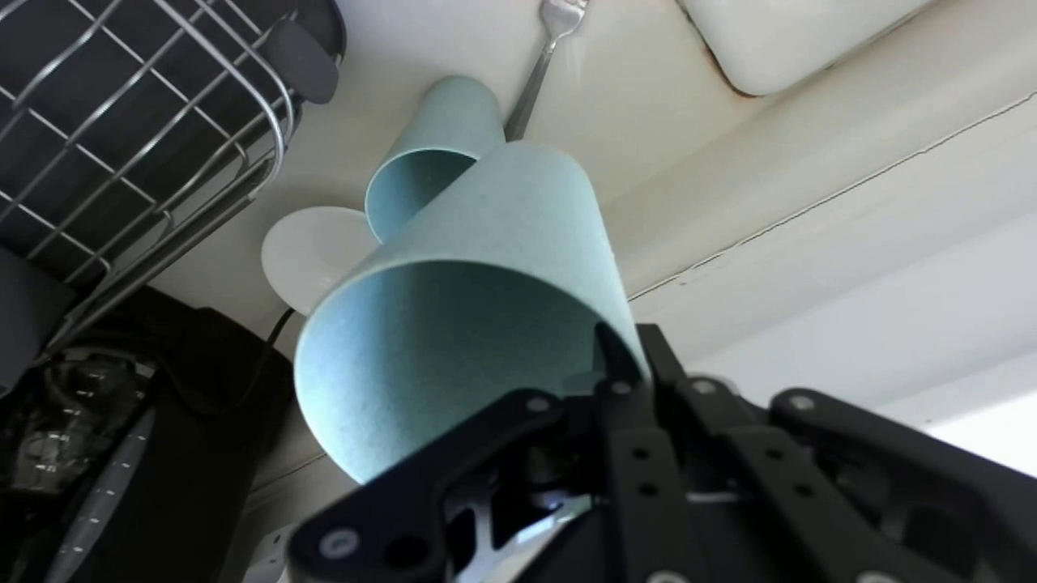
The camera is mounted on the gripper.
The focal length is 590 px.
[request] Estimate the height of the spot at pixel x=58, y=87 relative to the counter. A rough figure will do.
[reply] About 4 centimeters
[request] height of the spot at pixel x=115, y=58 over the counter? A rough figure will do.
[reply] About 4 centimeters
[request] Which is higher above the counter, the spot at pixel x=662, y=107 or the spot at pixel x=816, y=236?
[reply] The spot at pixel x=816, y=236
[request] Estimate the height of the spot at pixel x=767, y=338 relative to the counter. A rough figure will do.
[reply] About 15 centimeters
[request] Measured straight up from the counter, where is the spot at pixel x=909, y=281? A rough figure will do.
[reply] About 15 centimeters
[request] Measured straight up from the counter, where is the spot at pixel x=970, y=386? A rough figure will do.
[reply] About 22 centimeters
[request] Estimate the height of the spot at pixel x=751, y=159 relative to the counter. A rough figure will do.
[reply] About 4 centimeters
